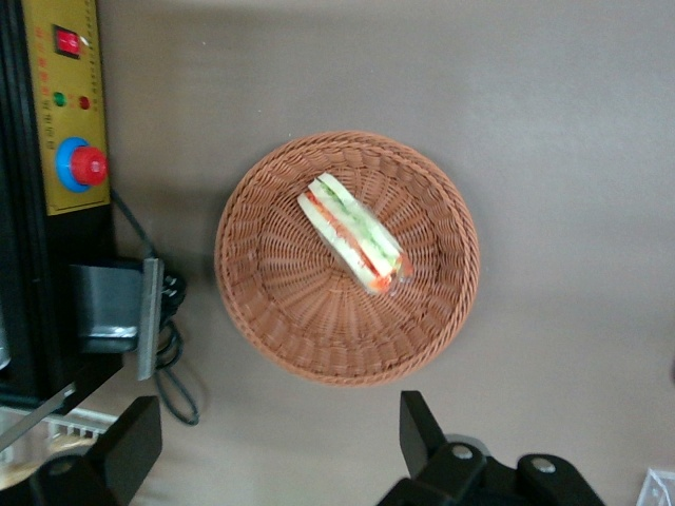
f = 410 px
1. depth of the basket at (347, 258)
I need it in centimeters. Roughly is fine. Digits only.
40
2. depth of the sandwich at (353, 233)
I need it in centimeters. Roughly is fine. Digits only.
40
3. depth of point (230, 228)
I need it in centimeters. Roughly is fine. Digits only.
45
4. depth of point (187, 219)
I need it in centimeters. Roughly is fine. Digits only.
51
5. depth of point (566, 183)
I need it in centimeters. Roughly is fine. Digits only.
46
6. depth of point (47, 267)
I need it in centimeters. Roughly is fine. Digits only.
41
